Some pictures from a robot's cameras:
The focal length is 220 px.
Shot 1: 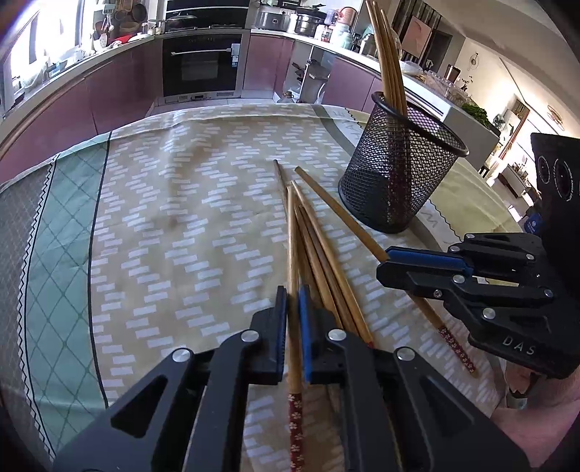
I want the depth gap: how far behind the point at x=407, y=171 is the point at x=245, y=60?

approx. 150.6 cm

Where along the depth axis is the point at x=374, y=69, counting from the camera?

approx. 75.8 cm

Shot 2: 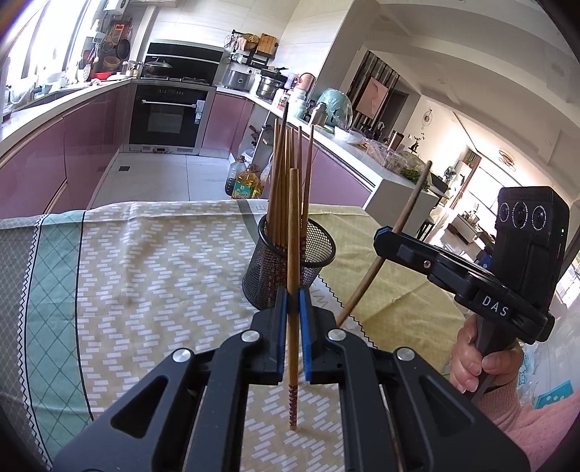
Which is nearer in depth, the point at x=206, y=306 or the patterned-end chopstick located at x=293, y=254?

the patterned-end chopstick located at x=293, y=254

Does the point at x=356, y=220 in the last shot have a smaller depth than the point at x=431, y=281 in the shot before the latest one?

no

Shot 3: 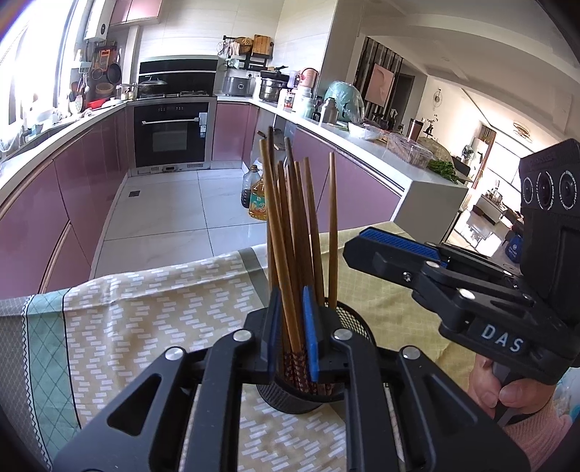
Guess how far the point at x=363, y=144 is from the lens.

approx. 86.4 cm

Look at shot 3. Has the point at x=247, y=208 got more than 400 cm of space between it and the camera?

no

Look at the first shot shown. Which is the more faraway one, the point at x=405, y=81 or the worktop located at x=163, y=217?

the point at x=405, y=81

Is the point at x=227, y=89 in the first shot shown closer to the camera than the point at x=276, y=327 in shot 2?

no

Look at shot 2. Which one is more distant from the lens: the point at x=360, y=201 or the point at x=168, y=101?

the point at x=168, y=101

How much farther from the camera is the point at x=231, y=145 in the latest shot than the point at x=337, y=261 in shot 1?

201.8 cm

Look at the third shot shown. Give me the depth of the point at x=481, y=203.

approx. 320.7 cm

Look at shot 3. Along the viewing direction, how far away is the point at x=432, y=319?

approx. 29.3 cm

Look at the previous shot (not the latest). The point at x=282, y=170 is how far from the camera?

approx. 24.2 cm

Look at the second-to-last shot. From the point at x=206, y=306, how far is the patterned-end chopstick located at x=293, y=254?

approx. 16.8 cm

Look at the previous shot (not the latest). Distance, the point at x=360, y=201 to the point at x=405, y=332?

approx. 62.2 cm

